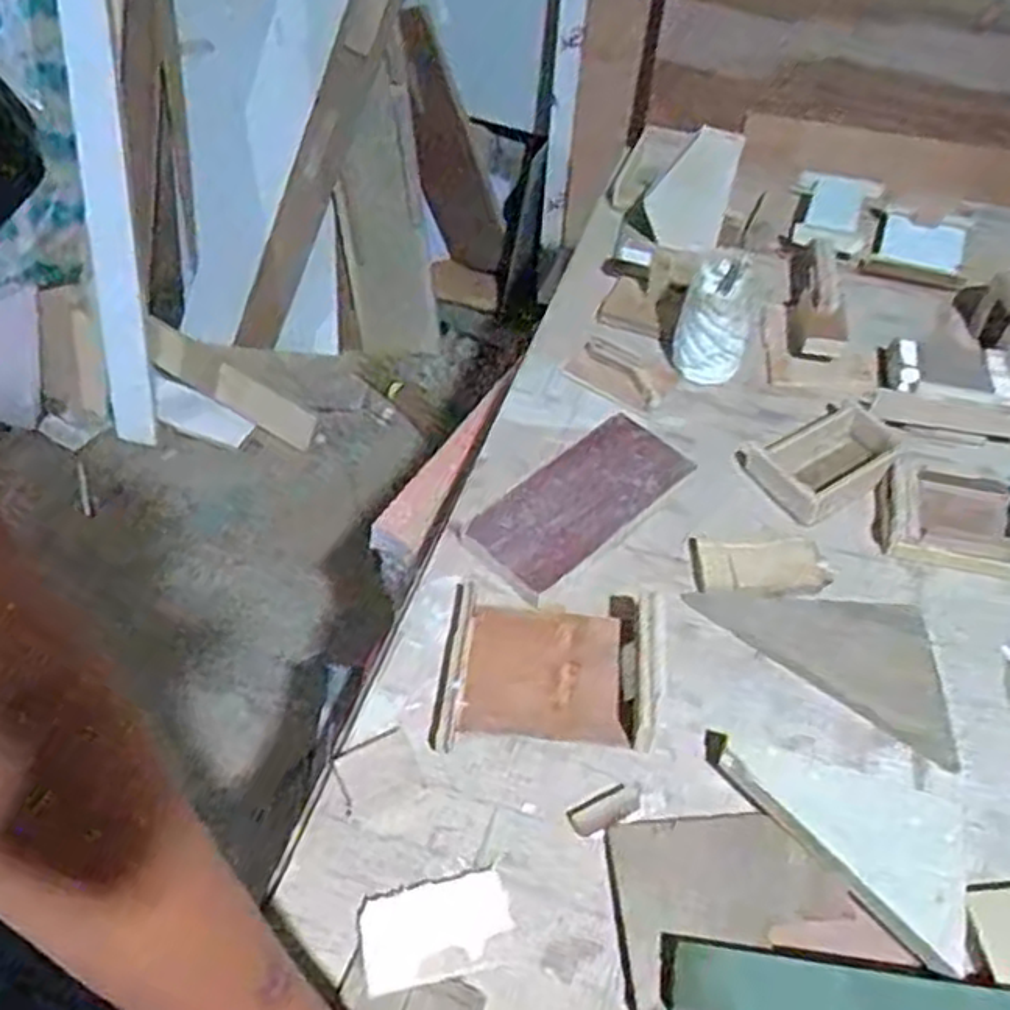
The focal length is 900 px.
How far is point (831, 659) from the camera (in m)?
0.676
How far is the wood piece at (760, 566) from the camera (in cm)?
71.3
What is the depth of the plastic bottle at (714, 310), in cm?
83.1
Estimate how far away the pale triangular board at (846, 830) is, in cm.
57.9
